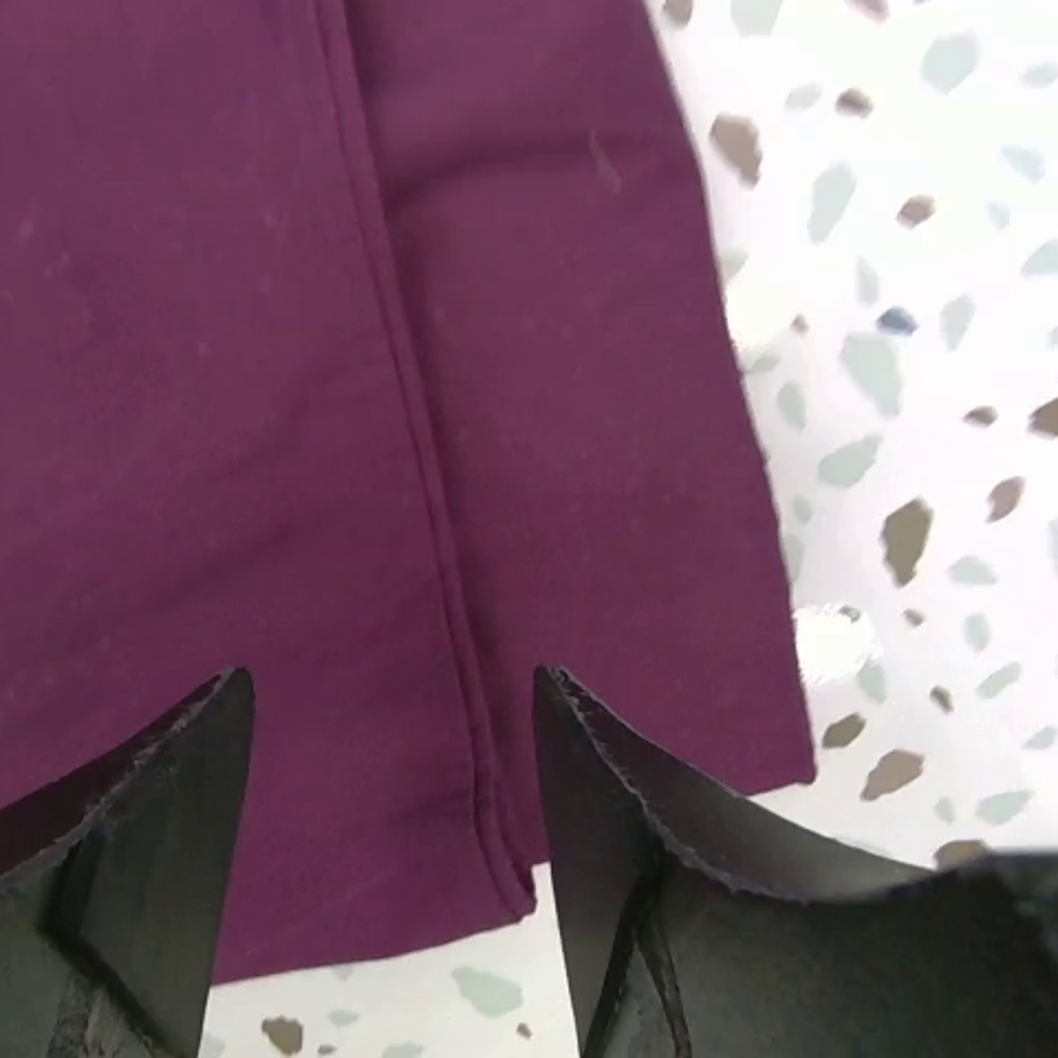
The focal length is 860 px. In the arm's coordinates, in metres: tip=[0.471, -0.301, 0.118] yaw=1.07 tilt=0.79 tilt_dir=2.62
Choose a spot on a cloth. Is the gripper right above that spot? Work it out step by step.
Cloth: pixel (278, 336)
Spot straight below the gripper: (401, 617)
Error right in the picture ≈ -0.030 m
Error up in the picture ≈ 0.070 m
Picture right, in the arm's axes = (cos(yaw), sin(yaw)) = (cos(1.07), sin(1.07)) = (0.480, 0.877)
Picture up, in the arm's axes = (-sin(yaw), cos(yaw)) = (-0.877, 0.480)
Move = error right * picture right + error up * picture up = -0.030 * (0.480, 0.877) + 0.070 * (-0.877, 0.480) = (-0.076, 0.007) m
Target = tip + move = (0.471, -0.301) + (-0.076, 0.007) = (0.395, -0.294) m
Distance to move = sqrt((-0.076)^2 + 0.007^2) = 0.076 m
Lined up (within 0.02 m)? 0.076 >= 0.02, so no
